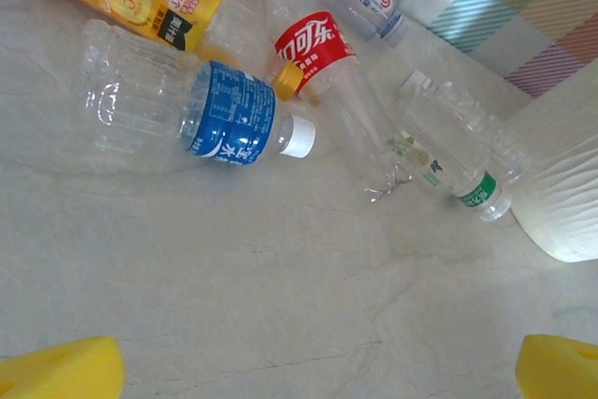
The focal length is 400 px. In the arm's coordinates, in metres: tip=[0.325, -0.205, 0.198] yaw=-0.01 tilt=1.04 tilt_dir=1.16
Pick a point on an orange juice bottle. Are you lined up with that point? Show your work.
Orange juice bottle: pixel (168, 5)
Where the gripper would land, going straight down: (148, 384)
Error right in the image ≈ -0.041 m (as if seen from straight overhead; perspective puts the point's pixel right of the landing spot)
Error up in the image ≈ 0.229 m
Image right, in the arm's axes = (cos(yaw), sin(yaw)) = (cos(-0.01), sin(-0.01)) = (1.000, -0.010)
Image up, in the arm's axes = (-sin(yaw), cos(yaw)) = (0.010, 1.000)
Move = error right × image right + error up × image up = -0.041 × (1.000, -0.010) + 0.229 × (0.010, 1.000) = (-0.039, 0.229) m
Target = tip + move = (0.325, -0.205) + (-0.039, 0.229) = (0.286, 0.024) m
Distance to move = √((-0.039)² + 0.229²) = 0.232 m
Lined up (within 0.02 m)? 0.232 ≥ 0.02, so no
